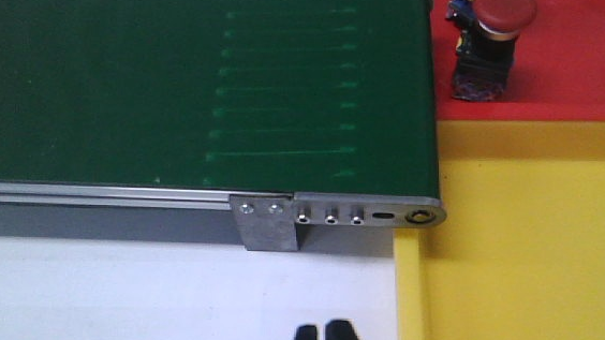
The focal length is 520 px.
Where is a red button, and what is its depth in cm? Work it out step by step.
Pixel: (505, 8)
Edges: (473, 8), (536, 8)
Span in pixels = 536 - 473 = 63 px
True span ≈ 3.7 cm
Distance = focal length · true span / span in pixels = 520 · 3.7 / 63 = 30.5 cm
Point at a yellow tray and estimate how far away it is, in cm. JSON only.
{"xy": [533, 296], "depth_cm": 32.1}
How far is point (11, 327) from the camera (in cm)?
32.5
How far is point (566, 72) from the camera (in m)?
0.40
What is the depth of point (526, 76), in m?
0.40
